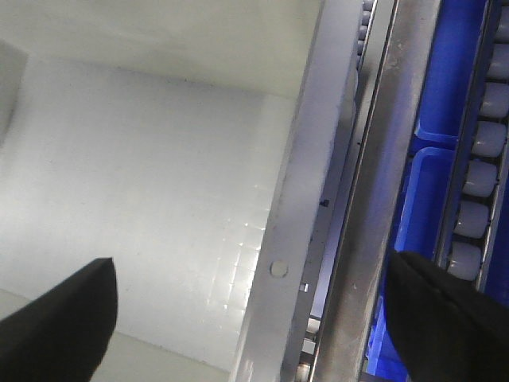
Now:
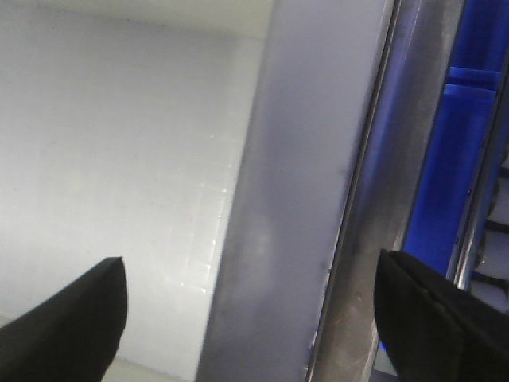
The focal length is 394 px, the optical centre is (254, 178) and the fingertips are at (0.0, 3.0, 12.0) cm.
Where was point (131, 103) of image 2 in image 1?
[184, 142]
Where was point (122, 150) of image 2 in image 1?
[173, 177]
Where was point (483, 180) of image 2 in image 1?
[449, 203]
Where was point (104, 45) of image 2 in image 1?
[166, 98]
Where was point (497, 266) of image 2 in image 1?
[463, 268]
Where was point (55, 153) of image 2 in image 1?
[119, 177]
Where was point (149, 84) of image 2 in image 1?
[198, 128]
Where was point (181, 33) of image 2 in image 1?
[224, 91]
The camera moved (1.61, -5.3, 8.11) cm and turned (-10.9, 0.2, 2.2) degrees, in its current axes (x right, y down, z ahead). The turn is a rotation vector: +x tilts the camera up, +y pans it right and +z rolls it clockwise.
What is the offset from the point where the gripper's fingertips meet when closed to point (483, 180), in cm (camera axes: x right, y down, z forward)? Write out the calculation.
In image 1: (449, 203)
Lens distortion: small
Without the rotation = (449, 203) rotated by (10.9, -0.2, -2.2) degrees = (448, 120)
Shift in y = 120 - 180 = -60 px
Pixels from centre = 120 - 178 = -58 px
Depth = (focal length × move down - pixels from centre × move ahead) / shift = (394 × (-5.3) - (-58) × 8.11) / (-60) = (-2088.2 - (-470.38)) / (-60) = -1617.82 / (-60) = 27.0 cm
Right of the camera ≈ 15.5 cm
Down from the camera ≈ 0.1 cm
From the fingertips = (right, down, depth) - fingertips = (15.5, 0.1, 27.0) - (0.0, 3.0, 12.0) = (15.5, -2.9, 15.0) cm
Between the fingers? no
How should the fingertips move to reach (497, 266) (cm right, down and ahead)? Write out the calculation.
In image 1: (463, 268)
Lens distortion: small
Without the rotation = (463, 268) rotated by (10.9, -0.2, -2.2) degrees = (458, 184)
Shift in y = 184 - 266 = -82 px
Pixels from centre = 184 - 178 = 6 px
Depth = (focal length × move down - pixels from centre × move ahead) / shift = (394 × (-5.3) - 6 × 8.11) / (-82) = (-2088.2 - 48.66) / (-82) = -2136.86 / (-82) = 26.1 cm
Right of the camera ≈ 15.9 cm
Down from the camera ≈ 5.7 cm
From the fingertips = (right, down, depth) - fingertips = (15.9, 5.7, 26.1) - (0.0, 3.0, 12.0) = (15.9, 2.7, 14.1) cm
Between the fingers? no
